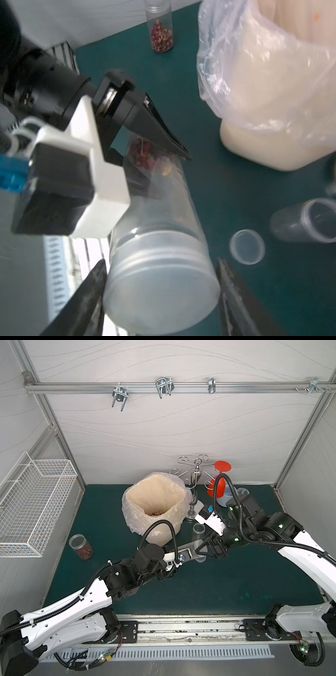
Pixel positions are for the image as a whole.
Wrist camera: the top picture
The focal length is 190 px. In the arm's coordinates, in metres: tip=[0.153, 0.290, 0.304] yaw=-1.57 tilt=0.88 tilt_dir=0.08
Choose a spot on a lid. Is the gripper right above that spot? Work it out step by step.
Lid: at (160, 291)
Spot straight below the gripper: (160, 270)
Error right in the picture ≈ 0.001 m
Error up in the picture ≈ -0.007 m
Picture right, in the arm's axes = (cos(yaw), sin(yaw)) = (cos(-1.57), sin(-1.57)) = (0.001, -1.000)
Picture up, in the arm's axes = (-sin(yaw), cos(yaw)) = (1.000, 0.001)
Move = error right × picture right + error up × picture up = 0.001 × (0.001, -1.000) + (-0.007) × (1.000, 0.001) = (-0.007, -0.001) m
Goal = tip + move = (0.153, 0.290) + (-0.007, -0.001) = (0.146, 0.289) m
Length of the move = √((-0.007)² + (-0.001)²) = 0.007 m
Lined up (within 0.02 m)? 0.007 < 0.02, so yes
